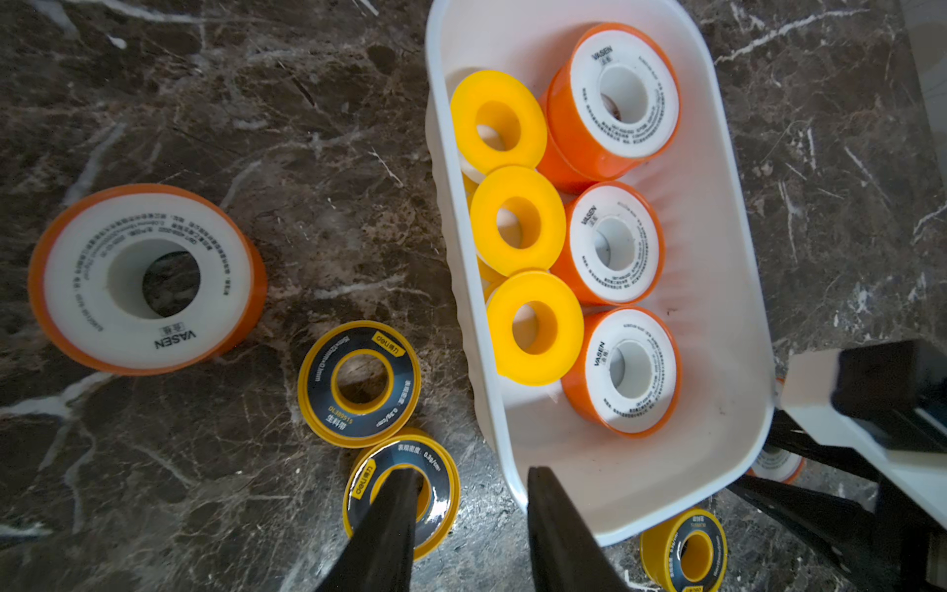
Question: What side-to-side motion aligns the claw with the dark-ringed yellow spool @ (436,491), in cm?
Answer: 1.7 left

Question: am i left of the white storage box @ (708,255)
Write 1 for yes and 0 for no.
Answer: 1

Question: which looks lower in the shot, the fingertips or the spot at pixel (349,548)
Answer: the spot at pixel (349,548)

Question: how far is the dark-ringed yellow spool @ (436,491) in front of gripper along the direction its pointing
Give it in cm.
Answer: 4.5

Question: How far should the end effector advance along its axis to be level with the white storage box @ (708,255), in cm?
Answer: 12.2

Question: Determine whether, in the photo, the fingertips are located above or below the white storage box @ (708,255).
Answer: below

